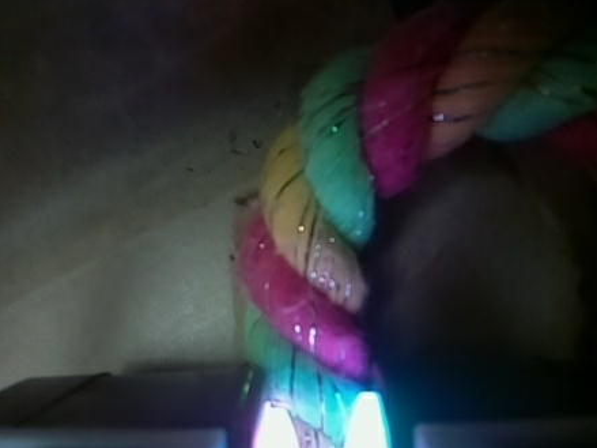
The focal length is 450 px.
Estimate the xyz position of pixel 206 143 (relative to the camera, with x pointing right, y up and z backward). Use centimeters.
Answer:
(-1.5, 1.3, -7.2)

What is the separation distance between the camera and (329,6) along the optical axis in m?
0.073

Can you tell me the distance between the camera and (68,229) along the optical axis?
0.070 metres

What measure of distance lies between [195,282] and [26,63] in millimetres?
44

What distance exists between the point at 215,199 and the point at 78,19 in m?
0.036

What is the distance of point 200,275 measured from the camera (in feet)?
0.230

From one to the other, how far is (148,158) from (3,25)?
3.2 cm

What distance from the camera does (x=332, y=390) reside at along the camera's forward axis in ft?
0.209

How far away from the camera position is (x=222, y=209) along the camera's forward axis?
0.071 metres

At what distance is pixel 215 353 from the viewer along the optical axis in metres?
0.068

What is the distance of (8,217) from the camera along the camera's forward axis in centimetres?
7.0

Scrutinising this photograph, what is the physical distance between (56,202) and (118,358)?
0.088ft

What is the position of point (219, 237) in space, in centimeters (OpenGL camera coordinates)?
(-1.2, -0.2, -7.1)

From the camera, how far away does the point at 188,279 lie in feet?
0.230

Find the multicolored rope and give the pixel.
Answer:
(337, 222)
